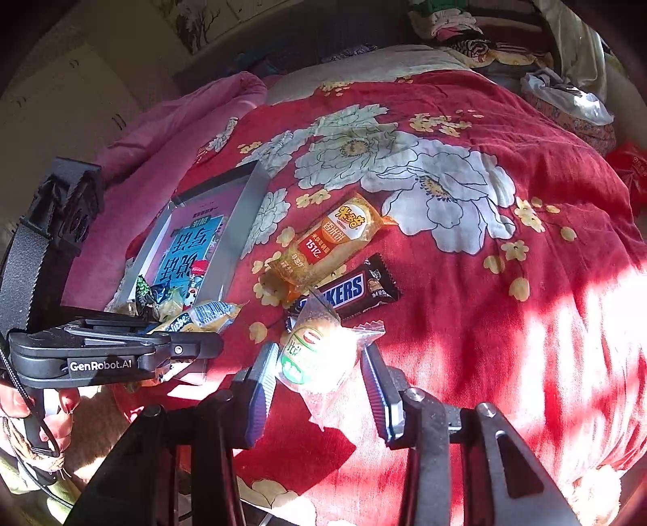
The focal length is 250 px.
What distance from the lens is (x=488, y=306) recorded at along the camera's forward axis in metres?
0.13

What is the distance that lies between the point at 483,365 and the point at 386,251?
108 mm

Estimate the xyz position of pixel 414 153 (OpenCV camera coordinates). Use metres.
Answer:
(0.093, -0.129, 0.210)

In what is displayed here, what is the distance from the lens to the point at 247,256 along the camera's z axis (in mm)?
256

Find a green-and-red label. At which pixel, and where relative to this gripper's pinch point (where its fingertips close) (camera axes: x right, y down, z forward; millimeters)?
(320,356), offset (-1, -6, -28)

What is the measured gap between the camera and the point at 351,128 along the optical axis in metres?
0.32

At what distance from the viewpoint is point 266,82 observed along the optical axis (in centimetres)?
131.8

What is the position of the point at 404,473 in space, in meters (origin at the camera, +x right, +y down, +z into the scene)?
(0.047, 0.107, 0.103)

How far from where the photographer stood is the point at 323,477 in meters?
0.12

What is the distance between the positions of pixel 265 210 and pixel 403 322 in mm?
218

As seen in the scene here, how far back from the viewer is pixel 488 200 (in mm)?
168

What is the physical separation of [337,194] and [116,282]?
50.9 centimetres

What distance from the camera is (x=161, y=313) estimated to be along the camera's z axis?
22.2cm

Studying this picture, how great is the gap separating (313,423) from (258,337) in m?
0.08

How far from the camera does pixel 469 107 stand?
0.26 meters

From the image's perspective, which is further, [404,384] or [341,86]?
[341,86]

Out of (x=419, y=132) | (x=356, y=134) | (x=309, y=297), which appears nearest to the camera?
(x=309, y=297)

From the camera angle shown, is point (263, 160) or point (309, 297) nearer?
point (309, 297)
